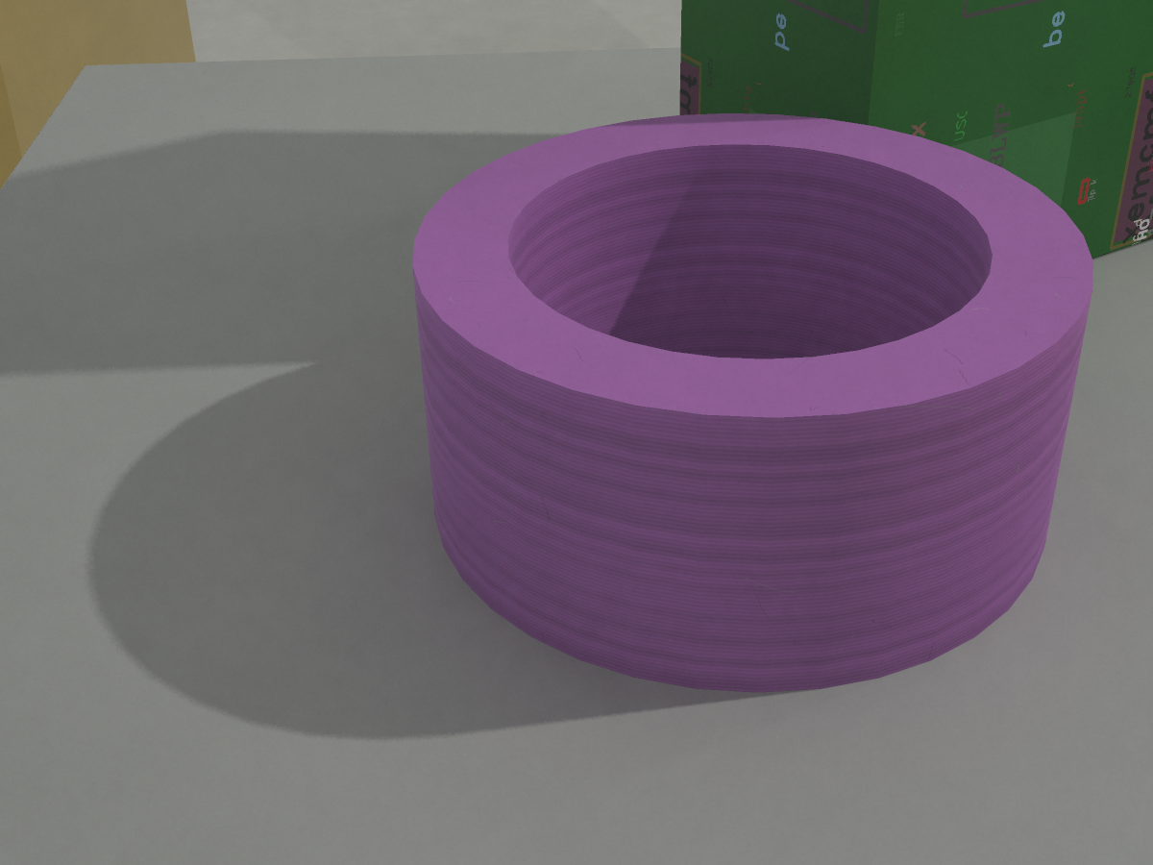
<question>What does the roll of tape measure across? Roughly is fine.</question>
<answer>10 cm</answer>
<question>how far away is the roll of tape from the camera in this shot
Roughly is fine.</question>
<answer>20 cm</answer>
